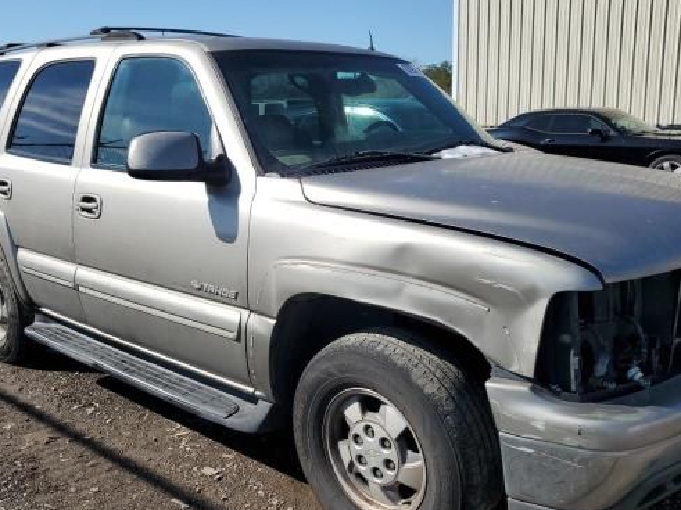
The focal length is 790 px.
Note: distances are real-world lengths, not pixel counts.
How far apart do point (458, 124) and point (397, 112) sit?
366 millimetres

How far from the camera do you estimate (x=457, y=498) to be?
8.50 ft

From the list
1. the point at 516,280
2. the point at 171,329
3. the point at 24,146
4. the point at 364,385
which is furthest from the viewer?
the point at 24,146

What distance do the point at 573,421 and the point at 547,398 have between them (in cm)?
11

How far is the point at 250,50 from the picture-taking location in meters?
3.72

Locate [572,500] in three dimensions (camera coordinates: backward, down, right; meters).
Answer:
(-2.39, 0.76, 0.71)

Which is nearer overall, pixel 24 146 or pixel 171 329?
pixel 171 329

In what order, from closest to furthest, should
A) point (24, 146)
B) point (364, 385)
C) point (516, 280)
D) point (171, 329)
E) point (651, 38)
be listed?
point (516, 280), point (364, 385), point (171, 329), point (24, 146), point (651, 38)

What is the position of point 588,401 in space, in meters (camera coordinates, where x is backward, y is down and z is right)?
(-2.37, 0.45, 0.76)

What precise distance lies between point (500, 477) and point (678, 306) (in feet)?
2.75

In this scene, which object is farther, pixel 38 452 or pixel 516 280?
pixel 38 452

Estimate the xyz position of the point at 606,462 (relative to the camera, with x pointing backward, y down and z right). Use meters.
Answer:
(-2.28, 0.61, 0.78)

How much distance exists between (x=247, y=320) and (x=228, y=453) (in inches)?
39.2

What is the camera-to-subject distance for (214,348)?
346cm

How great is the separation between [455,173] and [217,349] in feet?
4.19

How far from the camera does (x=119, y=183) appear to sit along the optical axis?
3.81 meters

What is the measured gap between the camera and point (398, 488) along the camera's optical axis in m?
2.93

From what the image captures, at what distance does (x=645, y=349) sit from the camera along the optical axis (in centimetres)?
253

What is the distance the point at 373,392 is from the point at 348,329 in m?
0.47

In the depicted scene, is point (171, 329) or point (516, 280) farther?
point (171, 329)

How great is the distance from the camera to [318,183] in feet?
10.1

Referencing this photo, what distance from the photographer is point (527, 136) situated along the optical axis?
13365mm

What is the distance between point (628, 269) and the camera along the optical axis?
237 centimetres
